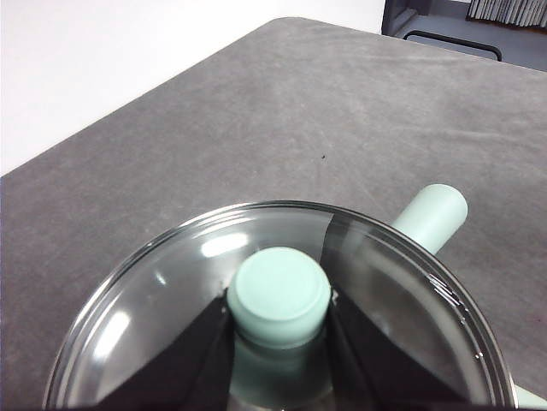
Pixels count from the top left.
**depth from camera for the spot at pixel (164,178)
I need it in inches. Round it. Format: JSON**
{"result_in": 17}

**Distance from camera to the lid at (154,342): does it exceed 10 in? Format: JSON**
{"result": false}

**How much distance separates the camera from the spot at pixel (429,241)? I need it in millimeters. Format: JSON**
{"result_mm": 220}

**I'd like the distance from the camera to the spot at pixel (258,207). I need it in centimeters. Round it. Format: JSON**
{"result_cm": 21}

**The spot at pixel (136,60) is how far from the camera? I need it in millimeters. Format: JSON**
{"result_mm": 523}

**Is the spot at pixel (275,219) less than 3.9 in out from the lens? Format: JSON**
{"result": false}

